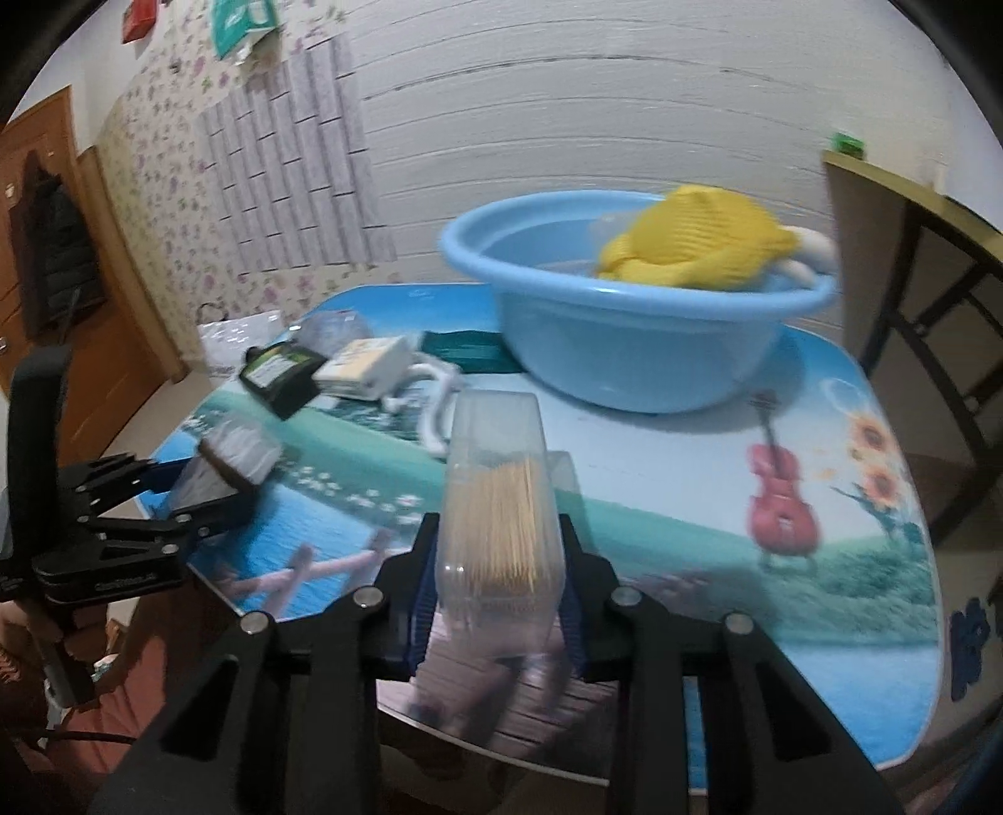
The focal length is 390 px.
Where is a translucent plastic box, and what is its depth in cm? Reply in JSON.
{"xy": [499, 562], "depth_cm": 9.2}
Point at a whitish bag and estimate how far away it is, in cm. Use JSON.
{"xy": [224, 338], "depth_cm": 101.6}
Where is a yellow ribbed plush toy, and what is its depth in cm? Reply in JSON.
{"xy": [705, 236], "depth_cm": 13.3}
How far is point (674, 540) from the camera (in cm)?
15.7
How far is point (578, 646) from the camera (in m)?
0.070
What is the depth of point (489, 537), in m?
0.098
